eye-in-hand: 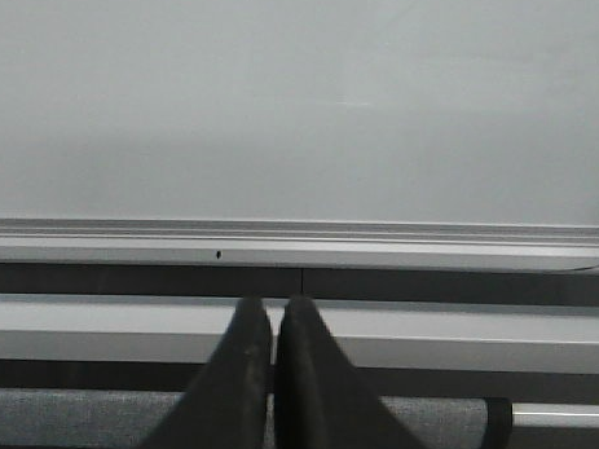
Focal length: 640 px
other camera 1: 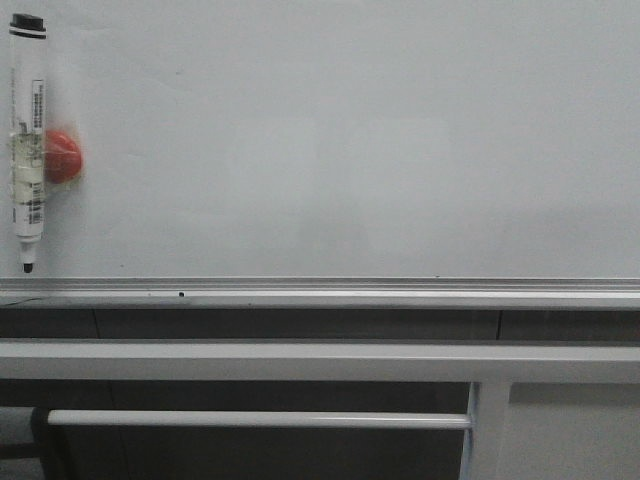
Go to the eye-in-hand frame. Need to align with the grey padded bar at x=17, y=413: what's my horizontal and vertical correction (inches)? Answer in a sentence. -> Adjust 4.0 inches left and 4.5 inches down.
